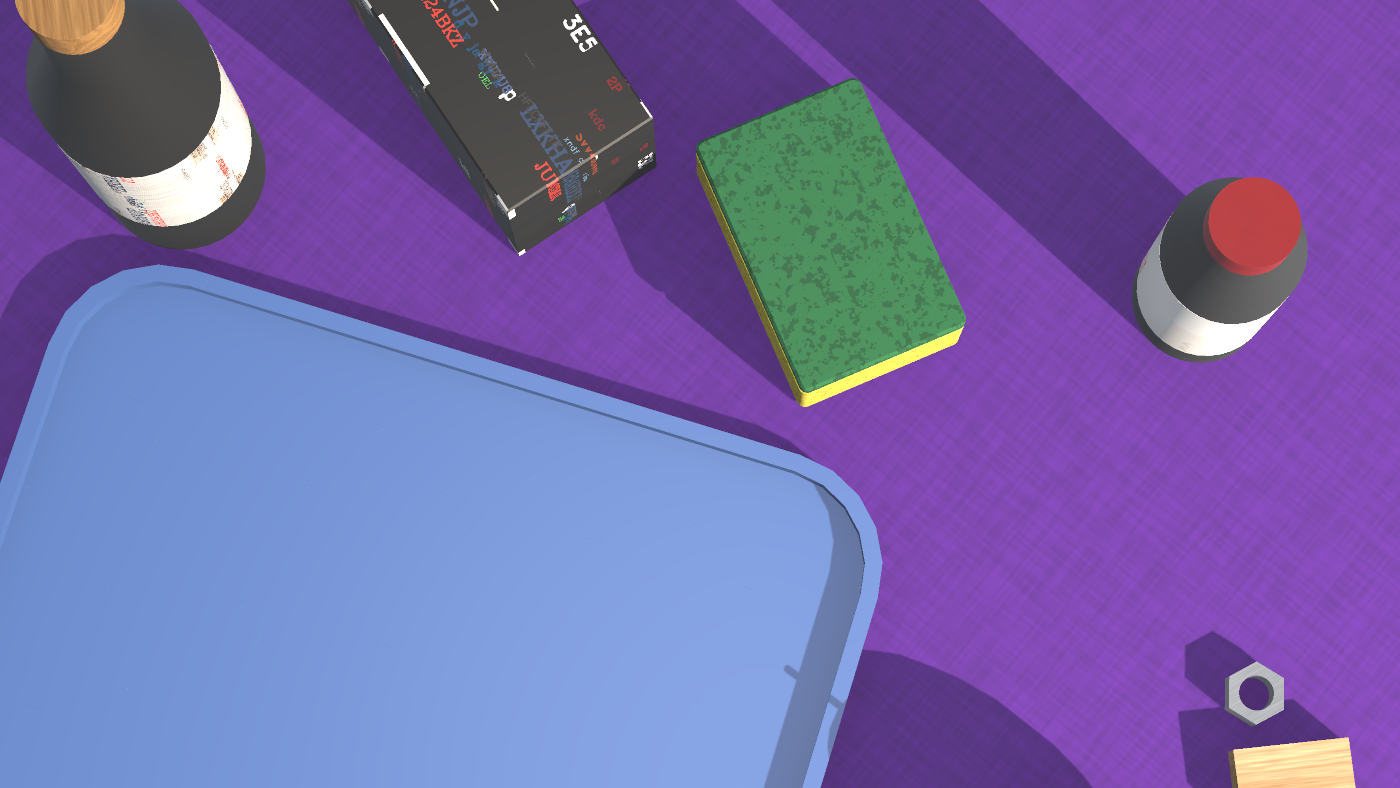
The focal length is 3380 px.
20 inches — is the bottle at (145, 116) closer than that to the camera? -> No.
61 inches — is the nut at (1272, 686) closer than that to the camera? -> Yes.
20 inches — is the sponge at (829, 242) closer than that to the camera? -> No.
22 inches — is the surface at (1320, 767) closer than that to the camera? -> No.
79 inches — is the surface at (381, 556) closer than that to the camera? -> Yes.
